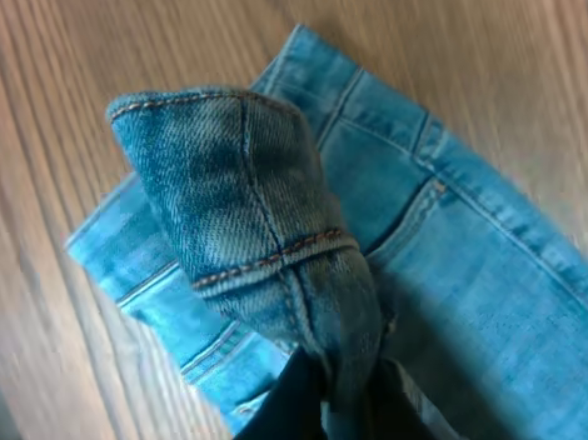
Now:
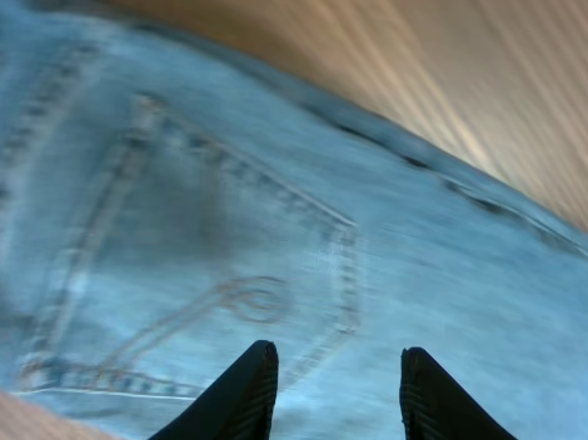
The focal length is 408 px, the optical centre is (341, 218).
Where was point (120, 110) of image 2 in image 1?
[401, 200]
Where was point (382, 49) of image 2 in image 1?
out of view
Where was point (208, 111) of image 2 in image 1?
[472, 231]
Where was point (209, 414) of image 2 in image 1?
on the gripper
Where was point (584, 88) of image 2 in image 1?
out of view
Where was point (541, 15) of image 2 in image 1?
out of view
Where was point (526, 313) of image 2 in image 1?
out of view
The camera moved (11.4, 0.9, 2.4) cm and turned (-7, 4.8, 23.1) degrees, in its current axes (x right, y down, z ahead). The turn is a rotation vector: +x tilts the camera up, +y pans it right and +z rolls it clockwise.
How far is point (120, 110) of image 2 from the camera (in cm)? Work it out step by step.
In image 1: (401, 200)
Lens distortion: small
Without the rotation = (401, 200) rotated by (7, -4.8, -23.1) degrees = (346, 136)
Parallax in x = 346 - 120 = 226 px
Pixels from centre = 346 - 341 = 5 px
Depth = (focal length * move right - pixels from centre * move ahead) / parallax = (408 * 11.4 - 5 * 2.4) / 226 = (4651.2 - 12) / 226 = 4639.2 / 226 = 20.5 cm
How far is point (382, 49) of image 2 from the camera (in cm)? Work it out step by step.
In image 1: out of view, so can't triangulate
Estimated depth: about 20.4 cm
